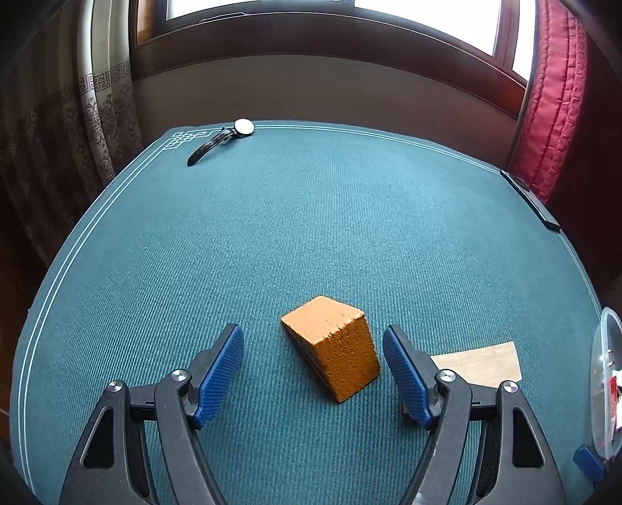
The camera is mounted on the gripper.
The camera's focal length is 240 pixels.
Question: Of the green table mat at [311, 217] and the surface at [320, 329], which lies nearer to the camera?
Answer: surface at [320, 329]

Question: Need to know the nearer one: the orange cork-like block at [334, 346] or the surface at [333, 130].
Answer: orange cork-like block at [334, 346]

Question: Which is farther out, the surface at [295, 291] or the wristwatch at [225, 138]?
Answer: wristwatch at [225, 138]

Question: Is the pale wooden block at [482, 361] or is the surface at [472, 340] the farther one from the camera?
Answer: surface at [472, 340]

